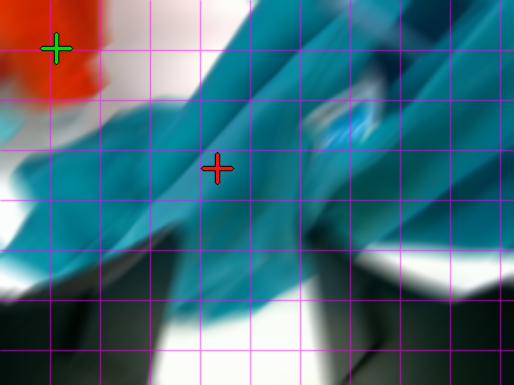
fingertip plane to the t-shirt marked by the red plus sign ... 0.015 m.
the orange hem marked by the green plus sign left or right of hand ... Left.
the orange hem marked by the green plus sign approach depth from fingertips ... 0.078 m.
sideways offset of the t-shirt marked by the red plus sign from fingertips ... 0.011 m to the left.
